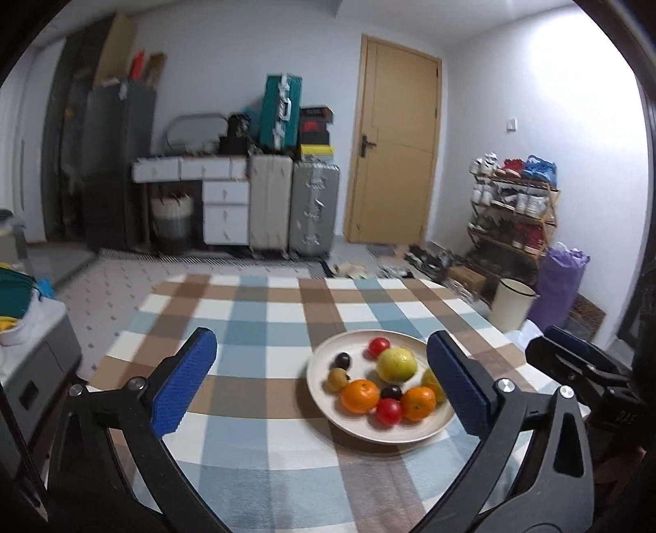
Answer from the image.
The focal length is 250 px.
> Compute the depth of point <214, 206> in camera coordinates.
Estimated at 198.7 cm.
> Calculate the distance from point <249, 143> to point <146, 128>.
111.9 cm or so.
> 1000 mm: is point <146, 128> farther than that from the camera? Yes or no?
Yes
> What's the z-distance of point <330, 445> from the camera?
About 23.9 cm from the camera.
